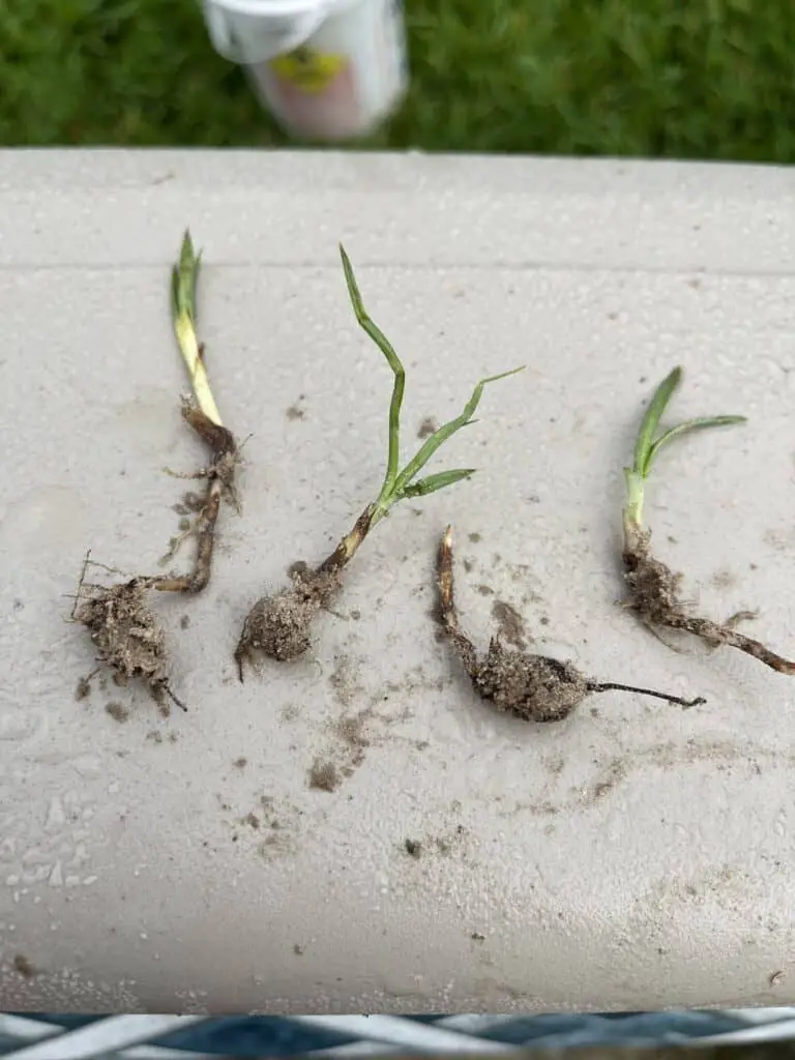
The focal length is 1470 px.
The estimated depth of the nutgrass plant at pixel (400, 483) from the camera is 331 mm.
The true length of the green blade of grass at pixel (392, 363), not its pixel size, is 55 mm.
The green blade of grass at pixel (392, 363) appears at a camera distance of 318 mm.
